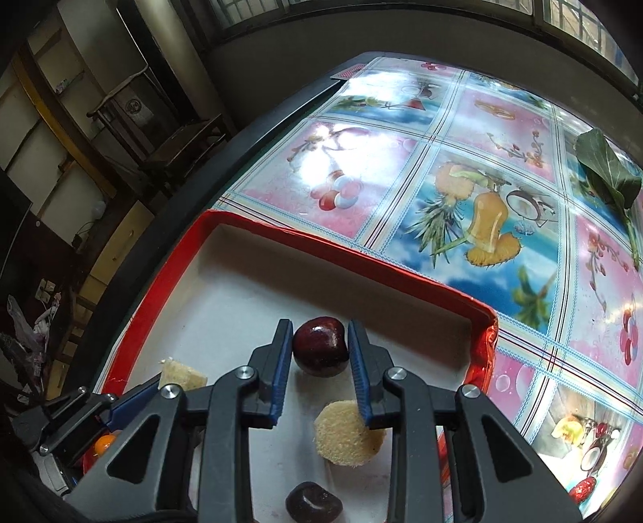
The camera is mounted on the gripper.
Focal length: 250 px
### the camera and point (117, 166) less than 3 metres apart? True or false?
True.

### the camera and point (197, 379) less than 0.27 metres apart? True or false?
True.

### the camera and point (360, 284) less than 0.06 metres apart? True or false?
False.

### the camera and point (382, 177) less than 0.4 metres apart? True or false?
True.

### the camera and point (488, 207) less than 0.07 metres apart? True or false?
False.

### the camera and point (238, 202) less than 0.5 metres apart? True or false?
True.

